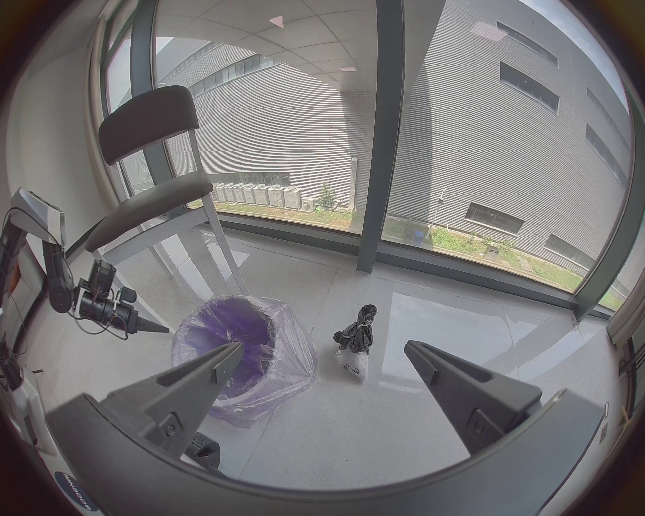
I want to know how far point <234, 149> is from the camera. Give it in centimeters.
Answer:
about 72.1 centimeters
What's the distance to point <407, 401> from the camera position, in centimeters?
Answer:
about 35.2 centimeters
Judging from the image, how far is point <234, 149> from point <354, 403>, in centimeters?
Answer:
about 110.6 centimeters
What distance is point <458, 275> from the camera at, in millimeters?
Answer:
about 603 millimeters
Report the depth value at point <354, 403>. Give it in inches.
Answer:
about 14.5 inches
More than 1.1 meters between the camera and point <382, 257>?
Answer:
no
